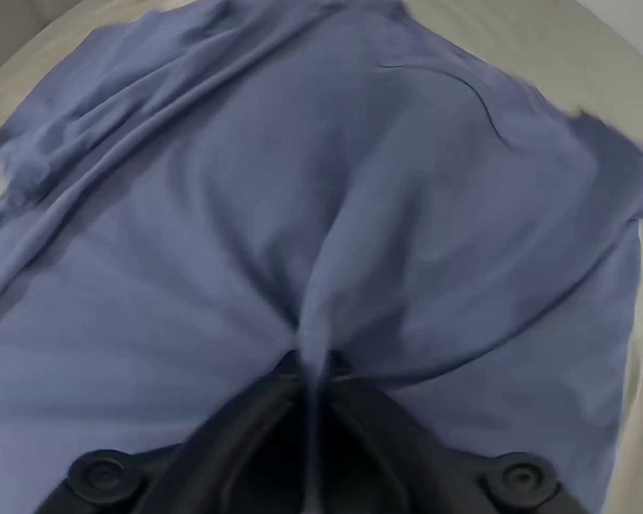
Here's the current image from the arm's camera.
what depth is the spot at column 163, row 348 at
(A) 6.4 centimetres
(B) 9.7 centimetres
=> (B)
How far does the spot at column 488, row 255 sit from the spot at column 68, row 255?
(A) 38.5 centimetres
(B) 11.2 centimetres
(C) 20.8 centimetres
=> (C)
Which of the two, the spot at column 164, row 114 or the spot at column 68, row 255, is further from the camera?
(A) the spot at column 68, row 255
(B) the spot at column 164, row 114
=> (B)
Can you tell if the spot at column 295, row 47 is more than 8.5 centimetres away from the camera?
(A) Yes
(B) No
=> (A)
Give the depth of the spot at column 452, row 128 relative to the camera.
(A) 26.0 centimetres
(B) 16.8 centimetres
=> (B)
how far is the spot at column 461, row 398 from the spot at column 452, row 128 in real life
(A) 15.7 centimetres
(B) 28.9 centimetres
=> (A)
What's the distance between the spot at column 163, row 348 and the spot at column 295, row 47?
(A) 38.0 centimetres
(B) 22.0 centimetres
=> (B)
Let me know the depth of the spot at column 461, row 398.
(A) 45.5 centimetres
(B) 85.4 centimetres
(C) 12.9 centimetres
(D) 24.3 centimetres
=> (C)
